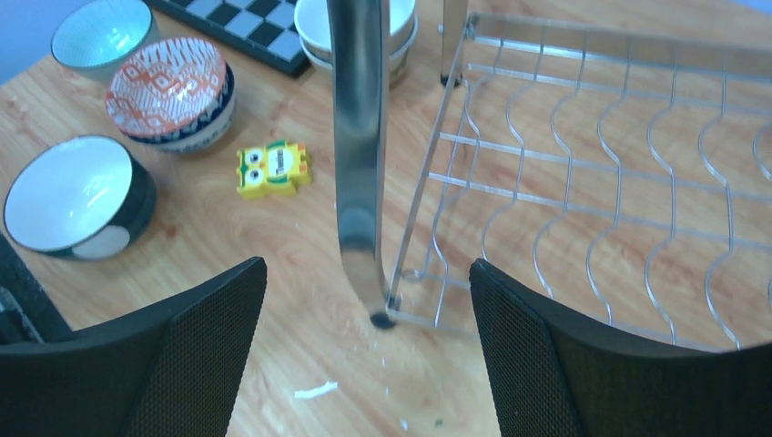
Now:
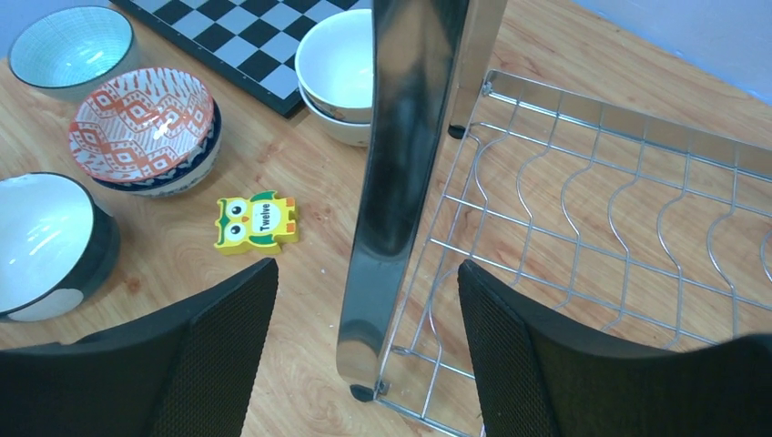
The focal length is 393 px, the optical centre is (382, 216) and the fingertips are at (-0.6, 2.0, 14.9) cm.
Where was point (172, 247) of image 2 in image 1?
[201, 197]
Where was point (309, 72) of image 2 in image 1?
[308, 25]
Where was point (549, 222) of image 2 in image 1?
[545, 145]
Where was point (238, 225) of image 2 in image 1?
[256, 170]
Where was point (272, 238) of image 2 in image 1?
[287, 178]
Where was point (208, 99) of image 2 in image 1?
[222, 62]
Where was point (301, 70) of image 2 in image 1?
[301, 26]
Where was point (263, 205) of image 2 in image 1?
[277, 151]
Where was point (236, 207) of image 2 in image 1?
[253, 155]
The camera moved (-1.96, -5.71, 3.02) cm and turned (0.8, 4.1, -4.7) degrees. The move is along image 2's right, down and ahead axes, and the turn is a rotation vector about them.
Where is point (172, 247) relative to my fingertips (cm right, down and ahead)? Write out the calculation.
Same point in image 1: (201, 197)
Lens distortion: small
Without the rotation = (201, 197) rotated by (-0.8, -4.1, 4.7) degrees = (168, 185)
Shift in y = 185 - 247 = -62 px
Pixels from centre = 185 - 216 = -31 px
Depth = (focal length × move down - pixels from centre × move ahead) / shift = (393 × (-5.71) - (-31) × 3.02) / (-62) = (-2244.03 - (-93.62)) / (-62) = -2150.41 / (-62) = 34.7 cm
Right of the camera ≈ -18.7 cm
Down from the camera ≈ 2.8 cm
Offset = (right, down, depth) - fingertips = (-18.7, 2.8, 34.7) - (-0.6, 2.0, 14.9) = (-18.1, 0.8, 19.8) cm
If I closed now, would that point be between the fingertips? no
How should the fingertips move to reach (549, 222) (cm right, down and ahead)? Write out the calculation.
Same point in image 1: (545, 145)
Lens distortion: small
Without the rotation = (545, 145) rotated by (-0.8, -4.1, 4.7) degrees = (517, 165)
Shift in y = 165 - 222 = -57 px
Pixels from centre = 165 - 216 = -51 px
Depth = (focal length × move down - pixels from centre × move ahead) / shift = (393 × (-5.71) - (-51) × 3.02) / (-57) = (-2244.03 - (-154.02)) / (-57) = -2090.01 / (-57) = 36.7 cm
Right of the camera = (x - centre x) × depth / focal length = (549 - 382) × 36.7 / 393 = 15.6 cm
Down from the camera = (y - centre y) × depth / focal length = (222 - 216) × 36.7 / 393 = 0.6 cm
Offset = (right, down, depth) - fingertips = (15.6, 0.6, 36.7) - (-0.6, 2.0, 14.9) = (16.2, -1.4, 21.8) cm
If I closed now, would that point be between the fingertips? no
